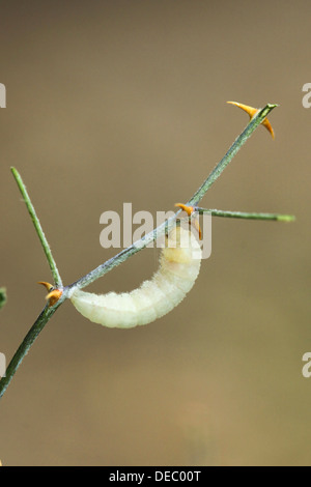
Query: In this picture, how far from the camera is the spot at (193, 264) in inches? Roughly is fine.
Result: 5
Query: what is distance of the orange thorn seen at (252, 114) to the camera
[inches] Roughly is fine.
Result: 4
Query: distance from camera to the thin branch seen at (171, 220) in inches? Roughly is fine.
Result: 4
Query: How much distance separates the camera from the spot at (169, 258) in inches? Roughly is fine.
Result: 5
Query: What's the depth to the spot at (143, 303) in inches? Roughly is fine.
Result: 5
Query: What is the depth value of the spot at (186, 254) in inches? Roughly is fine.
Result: 5
